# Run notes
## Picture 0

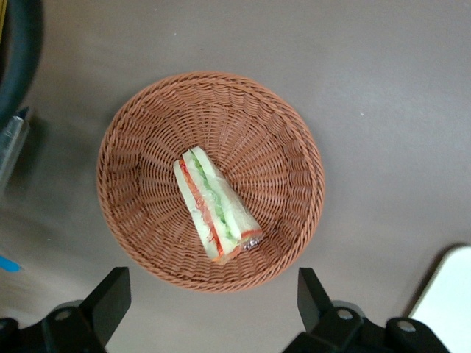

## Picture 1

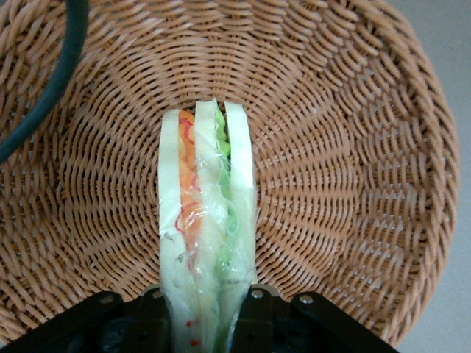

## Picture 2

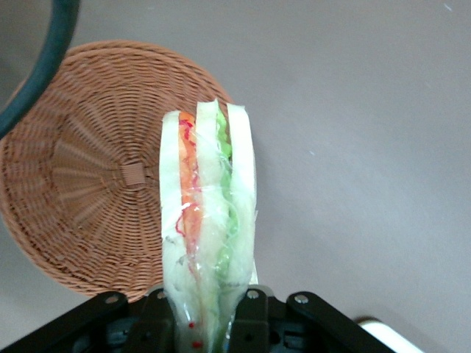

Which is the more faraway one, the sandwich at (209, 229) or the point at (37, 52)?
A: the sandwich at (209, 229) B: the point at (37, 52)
B: the point at (37, 52)
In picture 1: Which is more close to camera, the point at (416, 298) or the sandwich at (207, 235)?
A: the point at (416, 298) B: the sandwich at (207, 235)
B: the sandwich at (207, 235)
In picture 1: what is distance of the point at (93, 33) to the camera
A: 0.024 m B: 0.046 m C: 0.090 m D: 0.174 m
D: 0.174 m
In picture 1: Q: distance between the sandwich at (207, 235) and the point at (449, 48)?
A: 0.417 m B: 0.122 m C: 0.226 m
C: 0.226 m
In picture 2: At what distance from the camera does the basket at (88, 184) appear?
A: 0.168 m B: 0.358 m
B: 0.358 m
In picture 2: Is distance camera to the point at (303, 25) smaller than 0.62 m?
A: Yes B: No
A: Yes
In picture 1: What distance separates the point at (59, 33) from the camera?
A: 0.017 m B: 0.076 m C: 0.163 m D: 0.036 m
C: 0.163 m
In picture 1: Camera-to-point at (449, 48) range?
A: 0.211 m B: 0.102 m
A: 0.211 m
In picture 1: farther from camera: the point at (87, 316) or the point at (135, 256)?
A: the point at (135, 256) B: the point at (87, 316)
A: the point at (135, 256)
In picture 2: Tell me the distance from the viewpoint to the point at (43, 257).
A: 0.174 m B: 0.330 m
B: 0.330 m
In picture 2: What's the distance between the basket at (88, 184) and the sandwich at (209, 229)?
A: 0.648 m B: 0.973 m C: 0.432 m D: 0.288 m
D: 0.288 m
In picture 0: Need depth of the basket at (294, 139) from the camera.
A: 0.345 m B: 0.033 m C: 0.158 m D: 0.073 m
A: 0.345 m
